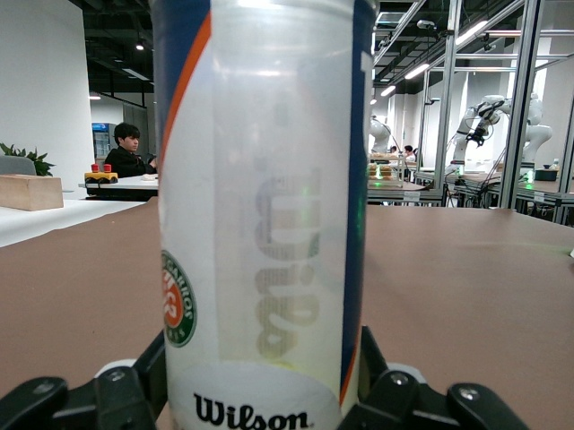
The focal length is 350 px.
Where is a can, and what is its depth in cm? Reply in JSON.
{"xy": [262, 82], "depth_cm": 8.9}
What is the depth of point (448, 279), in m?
0.480
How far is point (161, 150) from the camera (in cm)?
10.4
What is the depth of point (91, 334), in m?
0.317
